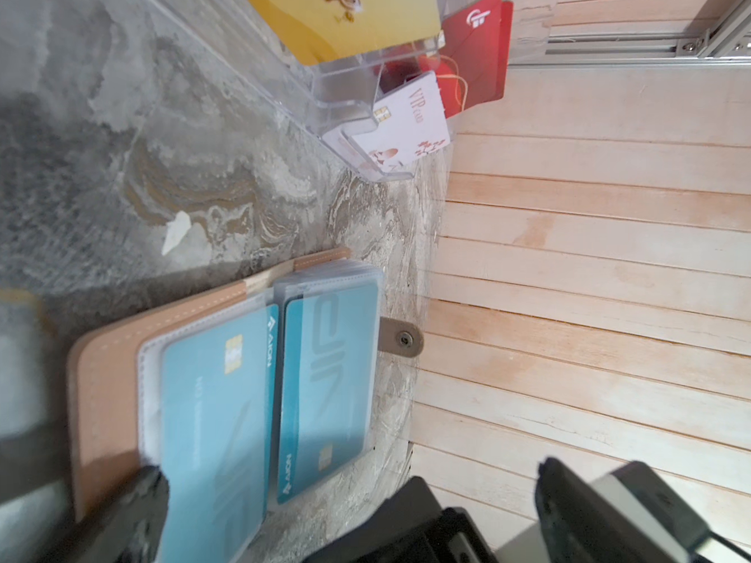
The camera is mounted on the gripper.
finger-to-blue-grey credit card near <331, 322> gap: 3 inches
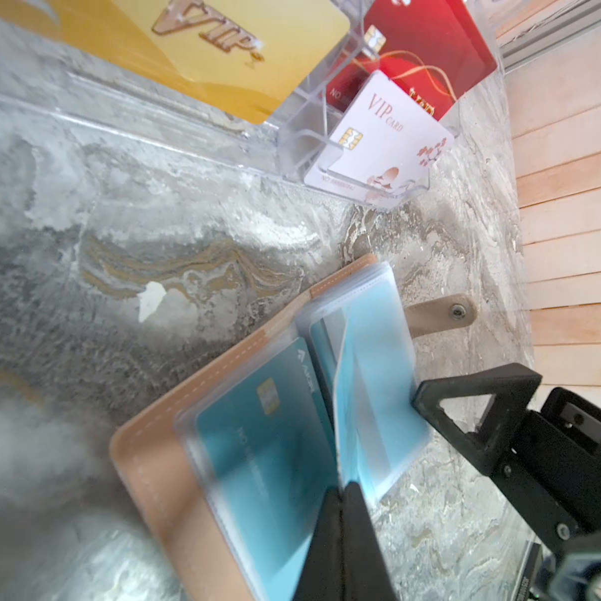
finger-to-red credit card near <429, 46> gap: 7 inches
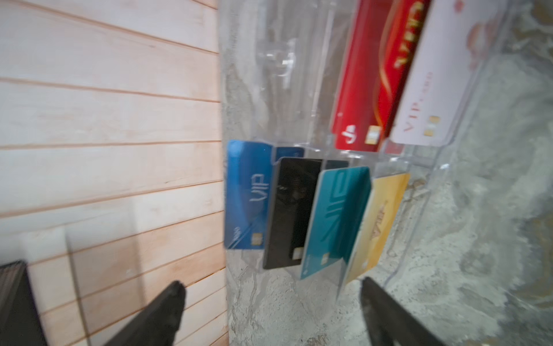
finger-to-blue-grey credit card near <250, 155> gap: 3 inches
